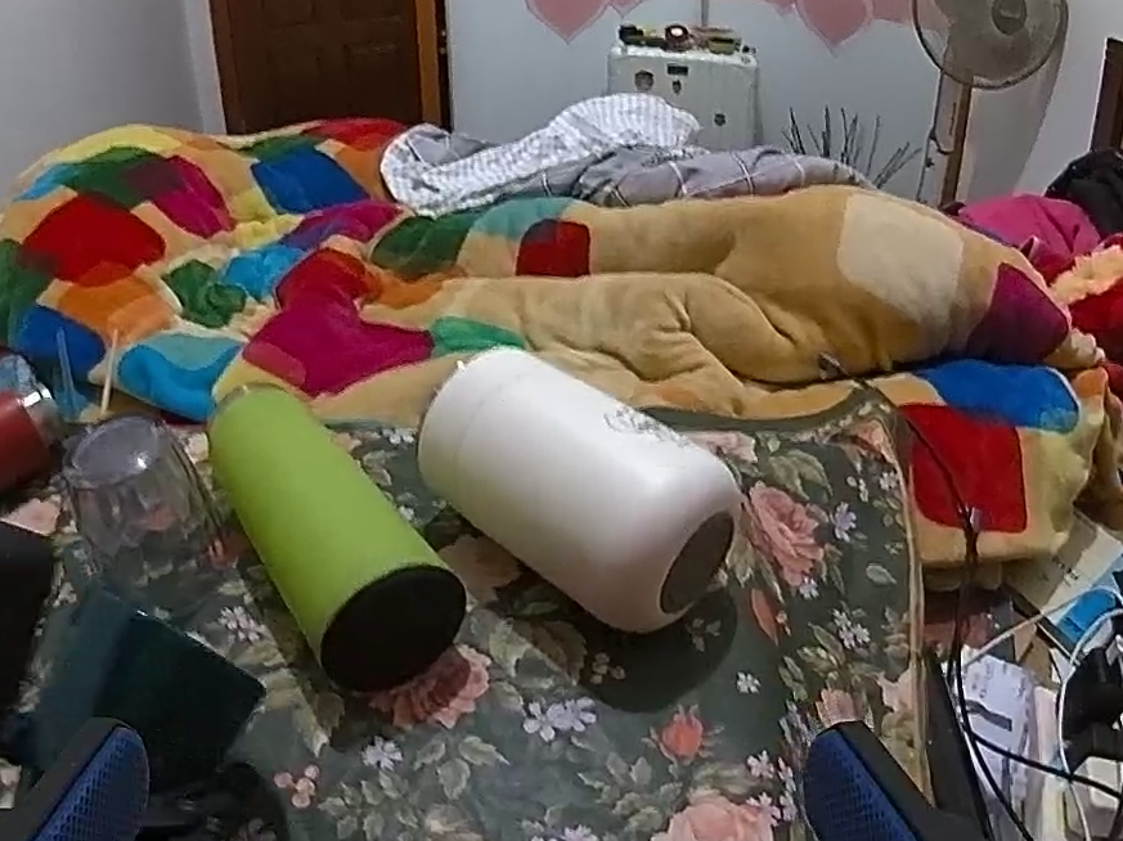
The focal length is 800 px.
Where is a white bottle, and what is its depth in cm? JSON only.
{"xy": [618, 509], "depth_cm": 29.6}
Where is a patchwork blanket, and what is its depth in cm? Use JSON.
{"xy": [167, 265], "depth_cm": 83.5}
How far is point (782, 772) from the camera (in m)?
0.28
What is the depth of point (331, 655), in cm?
29.8
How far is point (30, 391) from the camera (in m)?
0.45
